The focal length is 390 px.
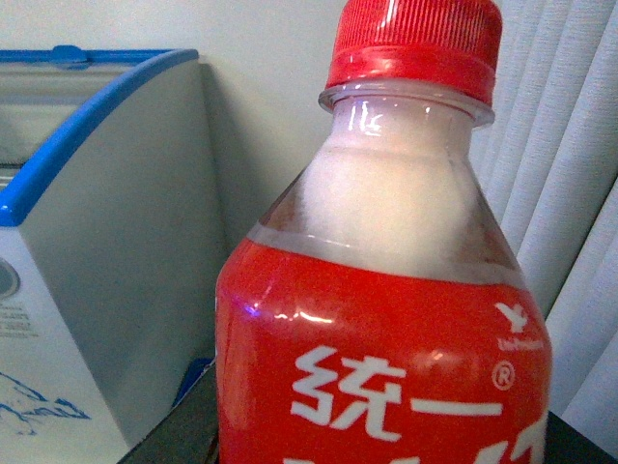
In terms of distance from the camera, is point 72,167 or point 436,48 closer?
point 436,48

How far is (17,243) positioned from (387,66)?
0.391 metres

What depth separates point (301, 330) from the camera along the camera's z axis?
6.1cm

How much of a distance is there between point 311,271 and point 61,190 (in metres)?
0.403

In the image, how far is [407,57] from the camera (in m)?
0.062

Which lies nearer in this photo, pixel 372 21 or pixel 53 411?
pixel 372 21

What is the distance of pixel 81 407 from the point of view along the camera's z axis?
1.517 feet

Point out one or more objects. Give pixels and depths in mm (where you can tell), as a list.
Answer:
- red cap [415,40]: 61 mm
- drink [386,320]
- fridge [107,243]

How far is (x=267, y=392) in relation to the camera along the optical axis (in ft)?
0.205

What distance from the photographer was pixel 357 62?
0.217 ft

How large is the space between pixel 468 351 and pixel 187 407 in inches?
1.96

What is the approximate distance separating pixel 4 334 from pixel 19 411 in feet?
0.449

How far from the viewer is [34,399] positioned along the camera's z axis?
1.492ft

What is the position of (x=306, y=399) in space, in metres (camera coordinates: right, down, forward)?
(0.000, 0.026, 0.061)

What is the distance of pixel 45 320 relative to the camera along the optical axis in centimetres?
39.0

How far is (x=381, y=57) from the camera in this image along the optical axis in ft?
0.208

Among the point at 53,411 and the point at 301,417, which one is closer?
the point at 301,417

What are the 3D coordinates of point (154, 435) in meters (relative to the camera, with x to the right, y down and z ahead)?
(-0.026, 0.033, 0.064)
